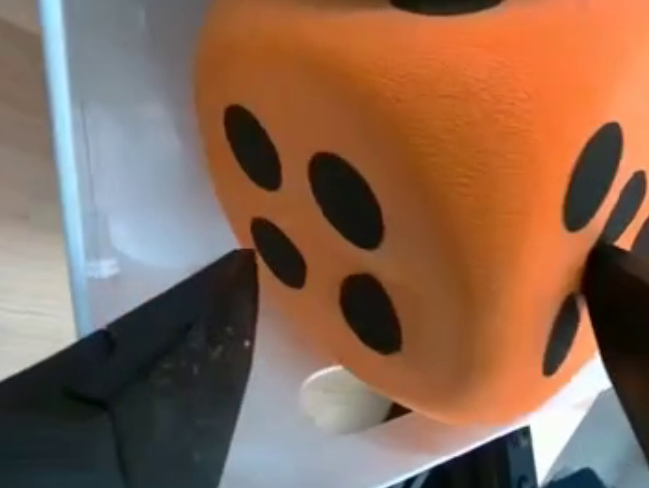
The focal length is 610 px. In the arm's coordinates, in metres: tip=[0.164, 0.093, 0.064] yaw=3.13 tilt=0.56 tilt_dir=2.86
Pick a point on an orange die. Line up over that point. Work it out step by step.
Orange die: at (458, 104)
Where the gripper would land: (439, 281)
Gap right in the picture ≈ -0.008 m, after correcting for the viewing angle (in raw pixels, the point is right of the landing spot)
Gap up in the picture ≈ 0.040 m
Picture right, in the arm's axes = (cos(yaw), sin(yaw)) = (cos(3.13), sin(3.13)) = (-1.000, 0.012)
Picture up, in the arm's axes = (-sin(yaw), cos(yaw)) = (-0.012, -1.000)
Move = gap right · picture right + gap up · picture up = -0.008 · (-1.000, 0.012) + 0.040 · (-0.012, -1.000) = (0.008, -0.040) m
Goal = tip + move = (0.164, 0.093) + (0.008, -0.040) = (0.172, 0.053) m
Distance to move = √(0.008² + (-0.040)²) = 0.041 m
Lined up before moving (within 0.02 m)? 0.041 ≥ 0.02, so no
